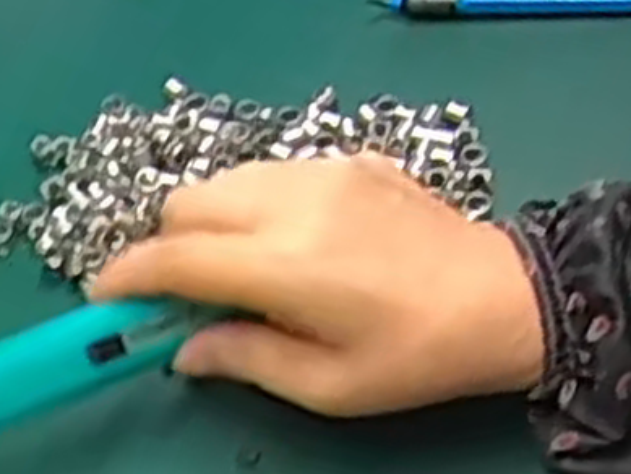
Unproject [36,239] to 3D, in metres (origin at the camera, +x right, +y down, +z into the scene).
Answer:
(-0.106, 0.001, 0.487)

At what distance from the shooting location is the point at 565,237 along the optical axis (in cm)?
38.3

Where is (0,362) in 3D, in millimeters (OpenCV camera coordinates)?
(-96, 38, 395)

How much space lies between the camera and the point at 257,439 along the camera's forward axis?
42.4 centimetres

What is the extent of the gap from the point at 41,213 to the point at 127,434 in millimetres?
109

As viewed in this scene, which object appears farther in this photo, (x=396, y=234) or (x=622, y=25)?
(x=622, y=25)

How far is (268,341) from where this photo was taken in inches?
15.01

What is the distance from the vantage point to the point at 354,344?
0.367 metres

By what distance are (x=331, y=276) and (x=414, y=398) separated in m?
0.046

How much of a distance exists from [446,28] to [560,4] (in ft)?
0.163

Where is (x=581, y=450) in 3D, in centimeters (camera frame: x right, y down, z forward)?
(7.8, 6.3, 38.0)

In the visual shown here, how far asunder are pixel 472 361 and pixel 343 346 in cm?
3.8

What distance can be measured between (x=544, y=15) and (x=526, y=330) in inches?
8.51

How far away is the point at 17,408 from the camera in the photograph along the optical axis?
0.397m

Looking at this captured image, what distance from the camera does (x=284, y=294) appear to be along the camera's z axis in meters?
0.363

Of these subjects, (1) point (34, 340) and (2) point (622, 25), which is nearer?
(1) point (34, 340)

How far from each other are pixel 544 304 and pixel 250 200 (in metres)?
0.091

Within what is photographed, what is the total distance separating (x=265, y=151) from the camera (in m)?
0.509

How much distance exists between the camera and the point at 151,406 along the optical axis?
1.410 feet

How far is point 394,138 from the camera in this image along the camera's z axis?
1.634ft
